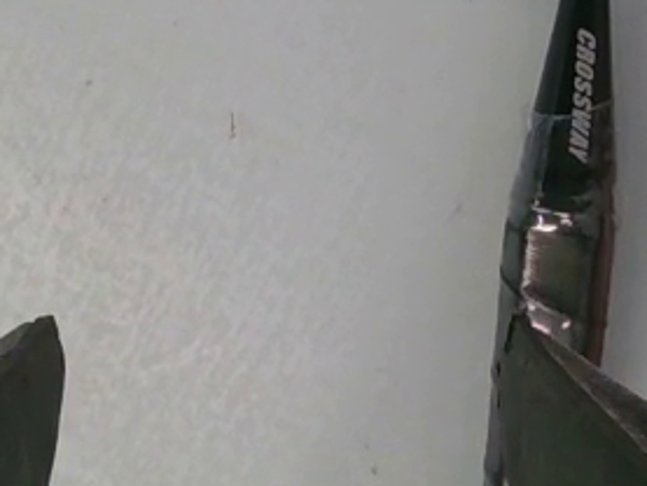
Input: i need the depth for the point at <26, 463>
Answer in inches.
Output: 4.9 in
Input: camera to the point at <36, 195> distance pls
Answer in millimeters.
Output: 268 mm
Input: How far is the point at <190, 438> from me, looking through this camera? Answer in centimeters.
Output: 28.2 cm
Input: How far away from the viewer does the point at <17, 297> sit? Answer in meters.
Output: 0.278 m
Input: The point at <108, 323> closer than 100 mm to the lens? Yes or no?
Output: no
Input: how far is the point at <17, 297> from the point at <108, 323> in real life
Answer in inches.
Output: 1.1 in
